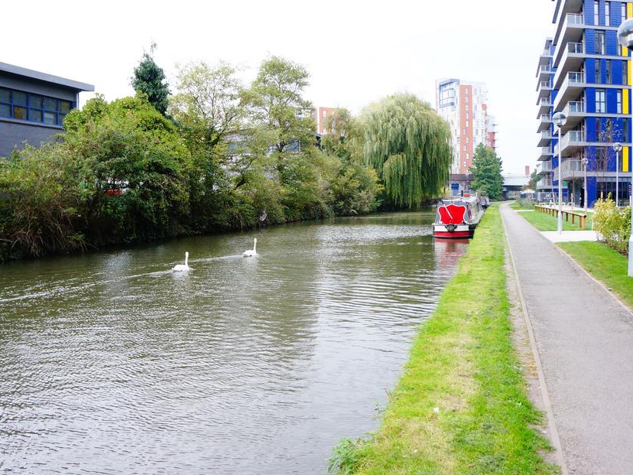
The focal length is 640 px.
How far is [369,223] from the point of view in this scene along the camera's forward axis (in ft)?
146

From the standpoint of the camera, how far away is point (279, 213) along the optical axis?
4402 centimetres

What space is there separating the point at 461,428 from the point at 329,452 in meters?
1.17

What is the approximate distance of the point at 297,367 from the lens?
8.40m

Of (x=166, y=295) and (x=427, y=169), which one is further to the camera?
(x=427, y=169)

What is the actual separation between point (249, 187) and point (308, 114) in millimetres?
12654

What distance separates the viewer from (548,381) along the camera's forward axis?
6.74 metres

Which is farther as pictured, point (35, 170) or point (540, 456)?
point (35, 170)

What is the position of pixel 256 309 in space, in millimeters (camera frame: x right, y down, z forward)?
(-1190, 1410, 12608)

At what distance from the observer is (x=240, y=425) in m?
6.39

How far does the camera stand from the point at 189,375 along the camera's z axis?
8167 mm

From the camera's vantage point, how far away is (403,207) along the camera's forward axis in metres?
72.9

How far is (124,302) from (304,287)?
13.9 feet

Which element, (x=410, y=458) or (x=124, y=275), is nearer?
(x=410, y=458)

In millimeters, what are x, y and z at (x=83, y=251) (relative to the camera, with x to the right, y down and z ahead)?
(-9089, 526, 24855)

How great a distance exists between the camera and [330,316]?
1175 cm

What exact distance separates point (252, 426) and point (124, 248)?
21628 mm

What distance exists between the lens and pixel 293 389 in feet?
24.6

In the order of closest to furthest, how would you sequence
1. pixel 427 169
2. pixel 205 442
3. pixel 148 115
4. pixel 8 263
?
1. pixel 205 442
2. pixel 8 263
3. pixel 148 115
4. pixel 427 169

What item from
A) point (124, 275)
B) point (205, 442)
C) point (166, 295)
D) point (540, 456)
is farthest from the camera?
point (124, 275)

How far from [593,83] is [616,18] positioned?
21.7 feet

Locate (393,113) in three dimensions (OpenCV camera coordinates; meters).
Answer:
(6.99, -11.34, 58.54)

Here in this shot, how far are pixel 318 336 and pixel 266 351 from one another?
1193mm
